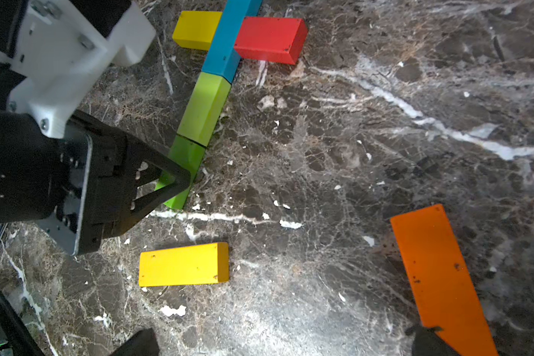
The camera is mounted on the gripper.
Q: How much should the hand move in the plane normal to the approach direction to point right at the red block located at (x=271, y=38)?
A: Left by 0.008 meters, then up by 0.103 meters
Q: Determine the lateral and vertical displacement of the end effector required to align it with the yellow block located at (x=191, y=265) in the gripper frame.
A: Left by 0.075 meters, then down by 0.053 meters
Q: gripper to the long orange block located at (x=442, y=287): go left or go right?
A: Right
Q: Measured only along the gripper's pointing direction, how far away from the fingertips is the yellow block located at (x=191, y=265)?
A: 0.102 meters
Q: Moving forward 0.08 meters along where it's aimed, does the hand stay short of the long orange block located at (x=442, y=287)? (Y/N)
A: N
